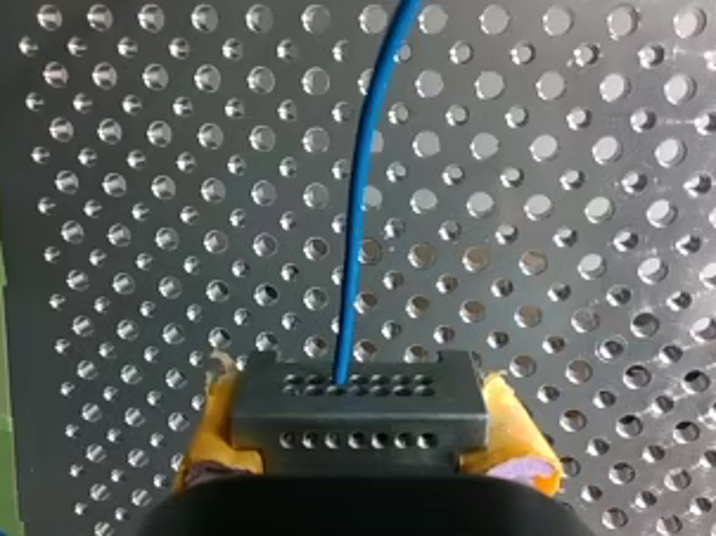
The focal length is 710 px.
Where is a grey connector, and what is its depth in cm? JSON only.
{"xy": [361, 397], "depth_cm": 12.8}
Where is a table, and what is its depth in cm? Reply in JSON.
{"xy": [672, 179], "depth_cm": 23.9}
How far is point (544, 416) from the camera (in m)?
0.274
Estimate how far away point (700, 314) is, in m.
0.251
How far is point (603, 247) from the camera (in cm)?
25.0
